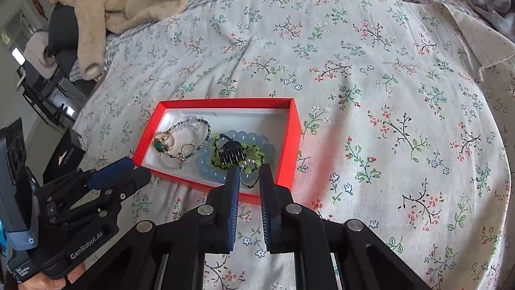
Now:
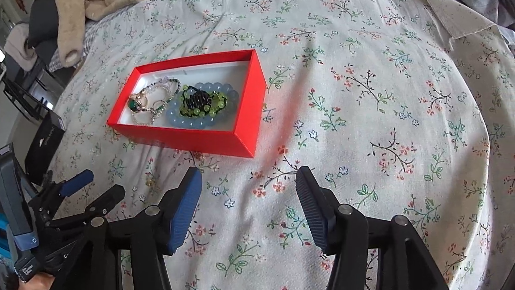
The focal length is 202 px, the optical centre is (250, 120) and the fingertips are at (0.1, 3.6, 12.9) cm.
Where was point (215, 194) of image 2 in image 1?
[246, 244]
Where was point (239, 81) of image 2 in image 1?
[276, 132]
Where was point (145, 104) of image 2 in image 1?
[172, 145]
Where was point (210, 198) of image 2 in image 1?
[241, 247]
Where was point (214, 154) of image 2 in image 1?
[247, 203]
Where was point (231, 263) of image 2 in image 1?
out of view
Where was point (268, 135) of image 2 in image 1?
[303, 186]
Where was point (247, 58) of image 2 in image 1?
[285, 107]
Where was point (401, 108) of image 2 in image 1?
[434, 155]
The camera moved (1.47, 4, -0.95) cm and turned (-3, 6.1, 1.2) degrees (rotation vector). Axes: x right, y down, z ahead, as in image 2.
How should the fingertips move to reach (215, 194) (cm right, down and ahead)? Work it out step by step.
Match in image 1: (246, 244)
Lens distortion: too large to triangulate
Estimated depth ≈ 18.6 cm
Right of the camera ≈ -3.5 cm
Down from the camera ≈ 7.3 cm
Offset = (right, down, depth) - fingertips = (-3.5, 7.3, 18.6) - (0.1, 3.6, 12.9) = (-3.6, 3.7, 5.7) cm
Between the fingers? no
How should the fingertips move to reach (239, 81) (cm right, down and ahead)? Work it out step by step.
Match in image 1: (276, 132)
Lens distortion: small
With the camera's turn undone = (276, 132) rotated by (3, -6.1, -1.2) degrees = (254, 121)
Parallax in y = 121 - 81 = 40 px
Pixels from centre = 121 - 120 = 1 px
Depth = (focal length · move down - pixels from centre · move ahead) / parallax = (202 · 4 - 1 · (-0.95)) / 40 = (808 - (-0.95)) / 40 = 808.95 / 40 = 20.2 cm
Right of the camera = (x - centre x) · depth / focal length = (239 - 250) · 20.2 / 202 = -1.1 cm
Down from the camera = (y - centre y) · depth / focal length = (81 - 120) · 20.2 / 202 = -3.9 cm
Offset = (right, down, depth) - fingertips = (-1.1, -3.9, 20.2) - (0.1, 3.6, 12.9) = (-1.2, -7.5, 7.3) cm
Between the fingers? no
